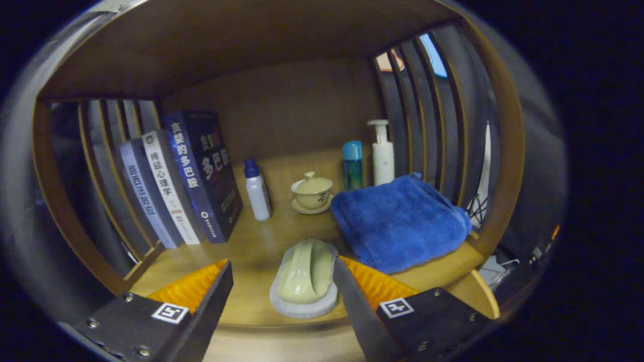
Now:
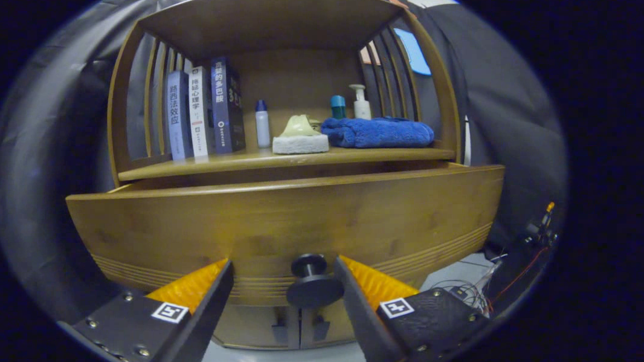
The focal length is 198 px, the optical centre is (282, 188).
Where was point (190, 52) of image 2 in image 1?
[145, 93]
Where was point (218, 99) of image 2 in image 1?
[191, 183]
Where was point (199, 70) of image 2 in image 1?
[154, 137]
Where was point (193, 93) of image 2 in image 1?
[159, 174]
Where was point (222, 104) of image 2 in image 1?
[197, 189]
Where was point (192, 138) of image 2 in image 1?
[177, 227]
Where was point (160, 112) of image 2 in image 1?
[129, 207]
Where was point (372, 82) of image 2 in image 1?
[395, 108]
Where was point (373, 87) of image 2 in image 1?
[396, 116]
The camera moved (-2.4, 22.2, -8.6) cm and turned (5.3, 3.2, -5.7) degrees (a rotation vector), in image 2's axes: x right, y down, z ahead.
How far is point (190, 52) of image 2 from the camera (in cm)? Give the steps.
Match in image 1: (145, 93)
Lens distortion: too large to triangulate
Estimated depth ~ 40.6 cm
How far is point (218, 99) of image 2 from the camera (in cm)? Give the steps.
Match in image 1: (191, 183)
Lens distortion: too large to triangulate
Estimated depth ~ 37.3 cm
